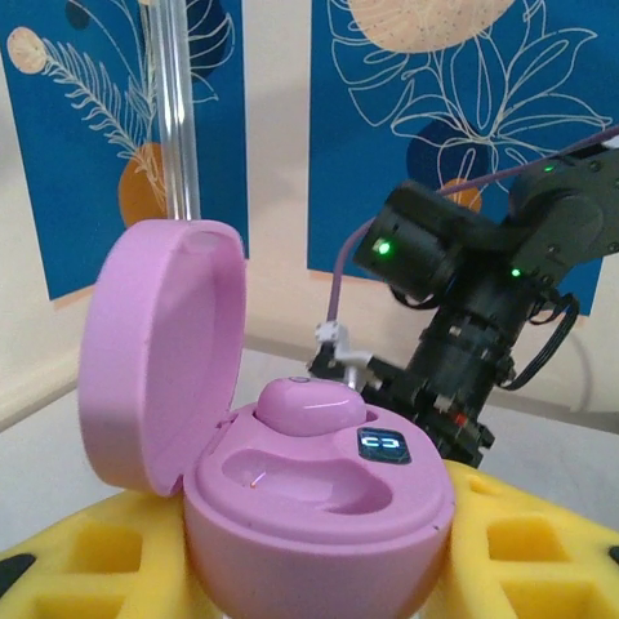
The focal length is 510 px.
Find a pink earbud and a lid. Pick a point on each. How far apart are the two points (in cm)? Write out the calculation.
Pink earbud: at (299, 406), depth ~ 8.8 cm
Lid: at (161, 347), depth ~ 8.1 cm
Offset in the image plane ~ 2.4 cm
Depth offset = 8.8 - 8.1 = 0.7 cm
Distance = sqrt(offset in the image plane**2 + depth offset**2) = sqrt(2.4**2 + 0.7**2) = 2.5 cm
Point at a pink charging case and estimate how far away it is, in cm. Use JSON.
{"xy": [307, 493], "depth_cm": 7.5}
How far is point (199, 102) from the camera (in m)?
0.807
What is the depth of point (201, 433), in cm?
9.2
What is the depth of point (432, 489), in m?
0.070
